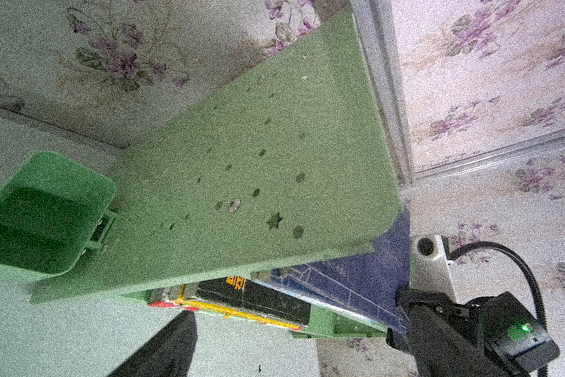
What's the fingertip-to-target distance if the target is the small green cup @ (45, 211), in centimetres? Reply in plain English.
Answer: The distance separating the small green cup @ (45, 211) from the fingertips is 32.0 centimetres.
